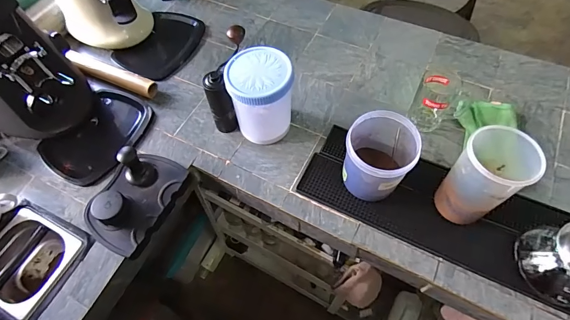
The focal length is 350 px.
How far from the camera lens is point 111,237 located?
66.2cm

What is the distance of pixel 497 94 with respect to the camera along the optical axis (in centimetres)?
81.4

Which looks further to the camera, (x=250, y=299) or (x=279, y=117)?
(x=250, y=299)

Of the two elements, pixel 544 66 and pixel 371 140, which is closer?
pixel 371 140

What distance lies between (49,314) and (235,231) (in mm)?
655

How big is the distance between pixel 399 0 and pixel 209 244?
1.249m

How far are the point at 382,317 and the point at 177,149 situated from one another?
40.67 inches

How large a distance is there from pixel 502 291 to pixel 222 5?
952mm

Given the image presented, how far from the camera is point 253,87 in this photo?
0.622 meters

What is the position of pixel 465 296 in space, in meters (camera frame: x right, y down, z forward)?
(0.301, 0.229, 0.612)

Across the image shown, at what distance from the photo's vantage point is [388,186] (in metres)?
0.613

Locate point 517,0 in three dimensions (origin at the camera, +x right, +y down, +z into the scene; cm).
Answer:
(147.8, -102.0, 225.2)

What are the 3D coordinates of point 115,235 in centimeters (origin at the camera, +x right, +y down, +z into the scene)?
(-32.9, 14.5, 66.4)

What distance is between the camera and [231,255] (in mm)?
1520

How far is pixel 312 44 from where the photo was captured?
911mm

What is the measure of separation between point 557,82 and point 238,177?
768 millimetres

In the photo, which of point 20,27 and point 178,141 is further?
point 178,141

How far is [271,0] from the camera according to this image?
3.323 ft

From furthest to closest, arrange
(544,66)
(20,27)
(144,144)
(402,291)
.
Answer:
(402,291) → (544,66) → (144,144) → (20,27)

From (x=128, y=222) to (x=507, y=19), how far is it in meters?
2.566

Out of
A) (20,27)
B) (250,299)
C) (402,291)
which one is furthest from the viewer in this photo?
(250,299)

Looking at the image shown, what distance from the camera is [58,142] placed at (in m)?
0.766

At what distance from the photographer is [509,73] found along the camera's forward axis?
2.797 ft
